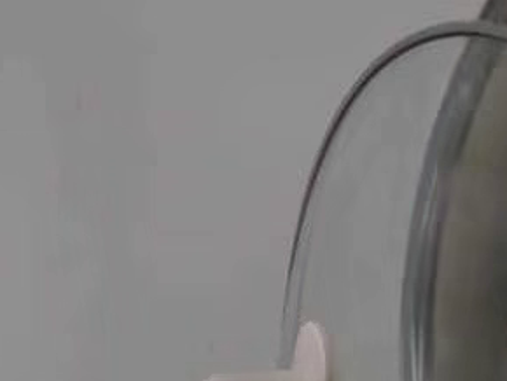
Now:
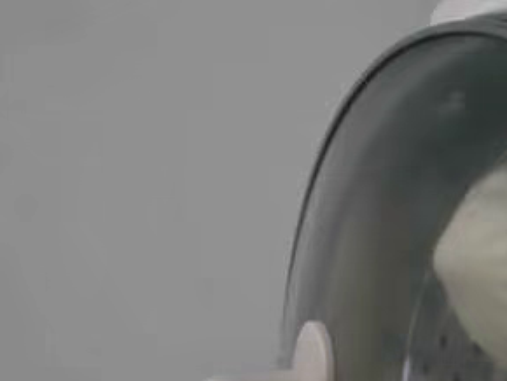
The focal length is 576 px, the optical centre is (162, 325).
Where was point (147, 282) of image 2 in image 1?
[245, 183]
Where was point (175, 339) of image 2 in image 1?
[271, 243]
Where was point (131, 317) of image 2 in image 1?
[228, 219]
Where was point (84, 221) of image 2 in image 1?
[183, 120]
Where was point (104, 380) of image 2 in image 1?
[197, 283]
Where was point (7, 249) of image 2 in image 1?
[105, 148]
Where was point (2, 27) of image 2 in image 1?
out of view
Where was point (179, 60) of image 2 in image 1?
out of view
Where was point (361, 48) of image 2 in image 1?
out of view
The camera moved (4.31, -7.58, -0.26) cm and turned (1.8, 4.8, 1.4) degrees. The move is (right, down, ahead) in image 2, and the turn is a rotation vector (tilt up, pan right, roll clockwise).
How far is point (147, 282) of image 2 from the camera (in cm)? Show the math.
Match in image 1: (245, 183)
Lens distortion: small
With the camera's turn undone = (245, 183) rotated by (-1.8, -4.8, -1.4) degrees = (193, 202)
Shift in y = 202 - 282 = -80 px
Pixels from centre = 202 - 325 = -123 px
Depth = (focal length × move down - pixels from centre × move ahead) / shift = (576 × (-7.58) - (-123) × (-0.26)) / (-80) = (-4366.08 - 31.98) / (-80) = -4398.06 / (-80) = 55.0 cm
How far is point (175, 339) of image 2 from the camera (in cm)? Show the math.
Match in image 1: (271, 243)
Lens distortion: small
With the camera's turn undone = (271, 243) rotated by (-1.8, -4.8, -1.4) degrees = (220, 260)
Shift in y = 260 - 339 = -79 px
Pixels from centre = 260 - 325 = -65 px
Depth = (focal length × move down - pixels from centre × move ahead) / shift = (576 × (-7.58) - (-65) × (-0.26)) / (-79) = (-4366.08 - 16.9) / (-79) = -4382.98 / (-79) = 55.5 cm
